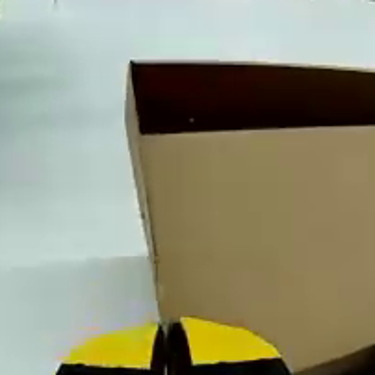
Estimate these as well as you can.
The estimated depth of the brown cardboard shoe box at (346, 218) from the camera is 20.7 cm.
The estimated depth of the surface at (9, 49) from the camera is 49.8 cm.
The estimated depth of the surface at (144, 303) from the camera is 26.0 cm.
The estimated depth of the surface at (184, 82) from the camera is 21.8 cm.
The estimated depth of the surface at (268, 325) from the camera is 16.4 cm.
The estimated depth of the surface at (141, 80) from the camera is 21.2 cm.
